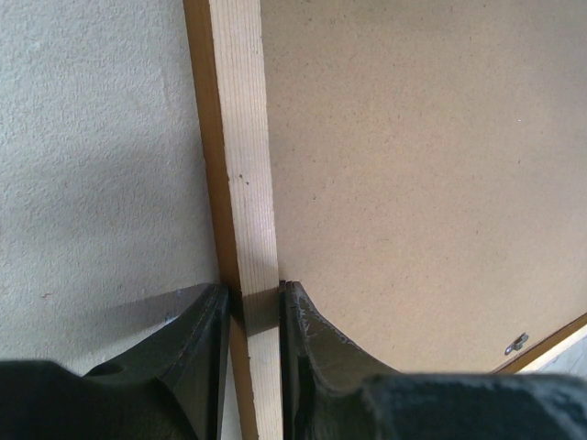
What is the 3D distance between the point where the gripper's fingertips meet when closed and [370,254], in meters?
0.058

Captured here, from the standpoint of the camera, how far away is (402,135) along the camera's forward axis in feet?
0.542

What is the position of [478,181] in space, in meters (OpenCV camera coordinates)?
(0.094, -0.019, 0.204)

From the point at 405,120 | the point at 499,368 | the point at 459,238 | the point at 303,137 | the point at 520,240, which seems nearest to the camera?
the point at 303,137

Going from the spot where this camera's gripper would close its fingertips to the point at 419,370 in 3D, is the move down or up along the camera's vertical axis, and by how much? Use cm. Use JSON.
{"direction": "down", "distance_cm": 6.3}

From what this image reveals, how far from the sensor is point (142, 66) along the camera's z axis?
11.1 cm

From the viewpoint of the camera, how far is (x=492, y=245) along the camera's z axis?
230 mm

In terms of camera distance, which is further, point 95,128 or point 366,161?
point 366,161

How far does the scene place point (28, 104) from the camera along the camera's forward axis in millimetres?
100

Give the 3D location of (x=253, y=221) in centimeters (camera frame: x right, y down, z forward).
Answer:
(-1.3, 0.0, 12.9)

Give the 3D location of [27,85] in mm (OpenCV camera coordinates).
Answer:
(-69, -35, 98)

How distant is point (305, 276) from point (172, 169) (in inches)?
2.74

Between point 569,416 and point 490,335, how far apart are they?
0.872 ft

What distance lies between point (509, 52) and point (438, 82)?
0.047 metres

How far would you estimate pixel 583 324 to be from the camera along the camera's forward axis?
335mm

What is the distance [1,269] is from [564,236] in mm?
319

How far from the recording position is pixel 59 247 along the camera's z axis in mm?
115

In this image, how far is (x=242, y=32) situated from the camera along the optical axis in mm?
108

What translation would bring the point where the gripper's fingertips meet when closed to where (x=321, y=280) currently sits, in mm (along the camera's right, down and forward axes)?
(26, -1, 20)

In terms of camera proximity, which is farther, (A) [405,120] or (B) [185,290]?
(A) [405,120]

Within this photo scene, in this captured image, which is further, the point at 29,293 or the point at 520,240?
the point at 520,240

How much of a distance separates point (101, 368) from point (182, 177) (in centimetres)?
7.1

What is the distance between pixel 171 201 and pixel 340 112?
6.9 cm

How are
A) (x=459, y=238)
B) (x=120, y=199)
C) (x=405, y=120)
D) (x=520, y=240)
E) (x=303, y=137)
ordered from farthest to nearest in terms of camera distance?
(x=520, y=240) > (x=459, y=238) > (x=405, y=120) > (x=303, y=137) > (x=120, y=199)

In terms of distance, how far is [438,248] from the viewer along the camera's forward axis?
204 millimetres

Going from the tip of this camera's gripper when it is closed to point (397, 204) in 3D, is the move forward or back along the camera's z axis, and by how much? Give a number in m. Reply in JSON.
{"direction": "forward", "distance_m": 0.030}

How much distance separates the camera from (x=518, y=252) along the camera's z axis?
25.0cm
